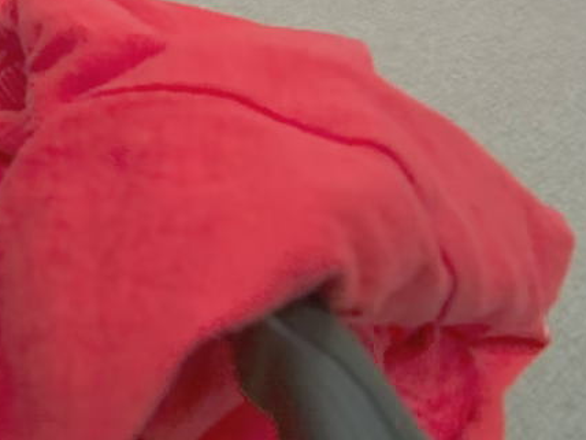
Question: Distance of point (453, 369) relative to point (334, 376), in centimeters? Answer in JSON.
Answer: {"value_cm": 8.5}

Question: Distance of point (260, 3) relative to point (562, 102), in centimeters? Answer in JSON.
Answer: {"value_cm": 14.5}

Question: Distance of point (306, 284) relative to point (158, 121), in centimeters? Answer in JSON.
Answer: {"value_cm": 2.9}

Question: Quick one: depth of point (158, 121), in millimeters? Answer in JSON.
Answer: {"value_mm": 90}

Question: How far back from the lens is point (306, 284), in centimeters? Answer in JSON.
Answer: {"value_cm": 8.7}

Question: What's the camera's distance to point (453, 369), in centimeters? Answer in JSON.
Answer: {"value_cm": 15.7}

